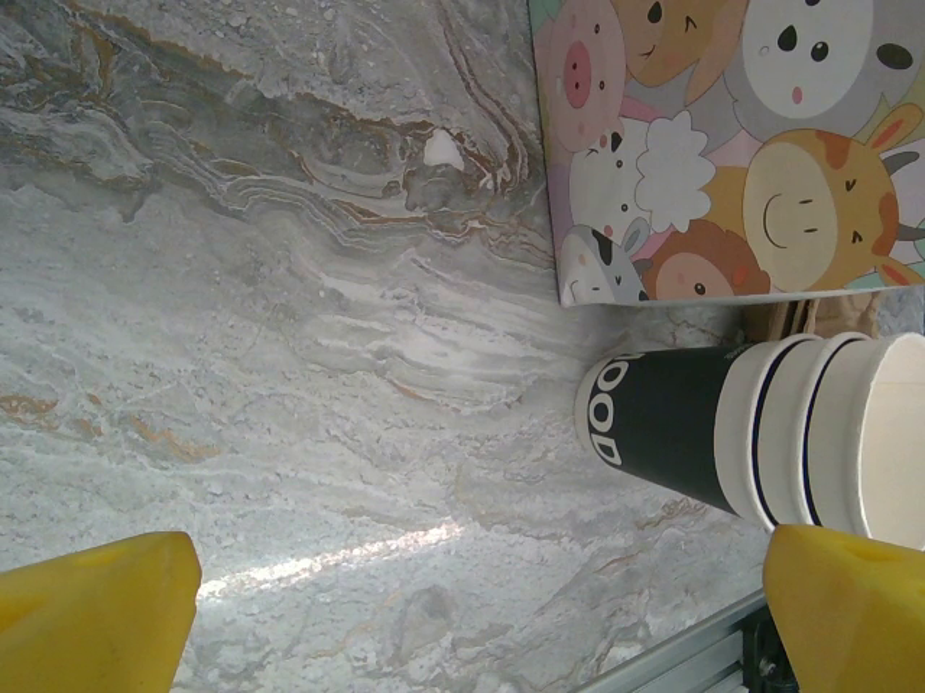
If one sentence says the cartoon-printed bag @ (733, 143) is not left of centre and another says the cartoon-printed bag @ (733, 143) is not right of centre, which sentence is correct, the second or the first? The first
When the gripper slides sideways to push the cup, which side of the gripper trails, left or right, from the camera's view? Left
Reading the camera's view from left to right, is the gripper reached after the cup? No
